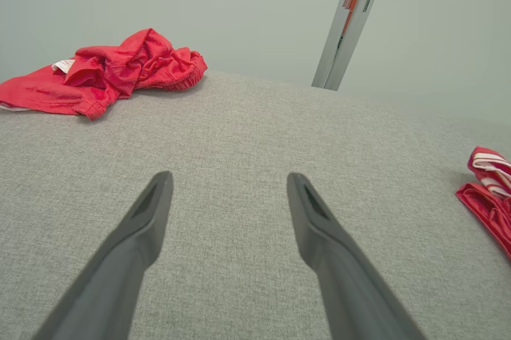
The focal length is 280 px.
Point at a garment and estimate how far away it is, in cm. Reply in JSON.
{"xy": [134, 60], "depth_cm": 34.5}
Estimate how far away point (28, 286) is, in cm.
17.0
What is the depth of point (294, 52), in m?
0.741
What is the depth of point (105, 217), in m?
0.209
